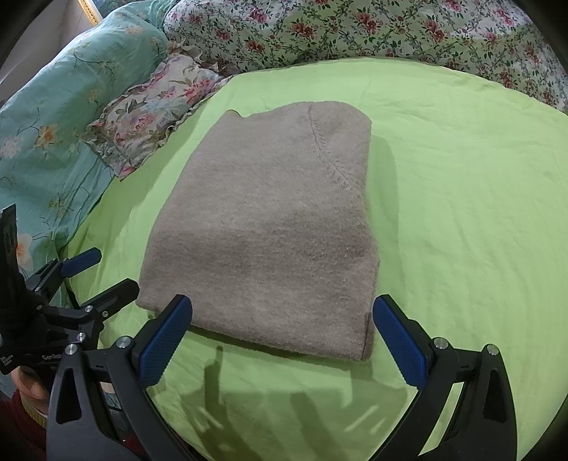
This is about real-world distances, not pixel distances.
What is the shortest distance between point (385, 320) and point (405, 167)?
0.19 meters

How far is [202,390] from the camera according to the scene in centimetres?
15.5

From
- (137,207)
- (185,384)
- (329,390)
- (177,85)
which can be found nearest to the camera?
(329,390)

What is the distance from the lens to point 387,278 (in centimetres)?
16.4

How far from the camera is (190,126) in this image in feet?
1.48

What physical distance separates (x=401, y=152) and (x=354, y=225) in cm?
14.9

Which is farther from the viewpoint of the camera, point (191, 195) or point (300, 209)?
point (191, 195)

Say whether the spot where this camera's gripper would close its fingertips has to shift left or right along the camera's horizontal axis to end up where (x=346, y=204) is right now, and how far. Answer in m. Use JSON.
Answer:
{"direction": "right", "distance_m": 0.046}

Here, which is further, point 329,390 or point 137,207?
point 137,207

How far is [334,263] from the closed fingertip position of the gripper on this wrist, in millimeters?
43

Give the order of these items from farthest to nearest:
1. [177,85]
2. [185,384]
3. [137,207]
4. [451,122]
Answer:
1. [177,85]
2. [137,207]
3. [451,122]
4. [185,384]

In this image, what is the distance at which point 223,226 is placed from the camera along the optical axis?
6.95 inches

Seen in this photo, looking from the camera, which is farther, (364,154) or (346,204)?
(364,154)

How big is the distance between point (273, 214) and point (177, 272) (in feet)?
0.33

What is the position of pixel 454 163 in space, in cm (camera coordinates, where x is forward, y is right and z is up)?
(18.5, 20.2, 8.3)

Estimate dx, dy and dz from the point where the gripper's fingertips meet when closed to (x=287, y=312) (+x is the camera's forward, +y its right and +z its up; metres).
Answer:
(0.014, 0.004, -0.017)

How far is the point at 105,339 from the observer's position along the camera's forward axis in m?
0.23

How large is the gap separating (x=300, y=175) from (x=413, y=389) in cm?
19.5

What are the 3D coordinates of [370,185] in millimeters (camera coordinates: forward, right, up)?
(214, 95, 52)

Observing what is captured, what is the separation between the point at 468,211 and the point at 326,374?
198 millimetres

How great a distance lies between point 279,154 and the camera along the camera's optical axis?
0.20 meters

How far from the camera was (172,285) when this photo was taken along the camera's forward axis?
179mm

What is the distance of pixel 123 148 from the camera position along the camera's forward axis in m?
0.45

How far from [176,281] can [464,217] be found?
278 millimetres

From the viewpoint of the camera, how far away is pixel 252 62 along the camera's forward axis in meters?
0.45

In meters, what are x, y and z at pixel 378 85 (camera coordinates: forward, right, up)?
(0.280, 0.164, 0.250)

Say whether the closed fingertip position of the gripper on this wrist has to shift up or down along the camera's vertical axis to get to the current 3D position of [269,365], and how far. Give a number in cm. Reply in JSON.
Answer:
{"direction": "down", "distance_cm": 6.9}
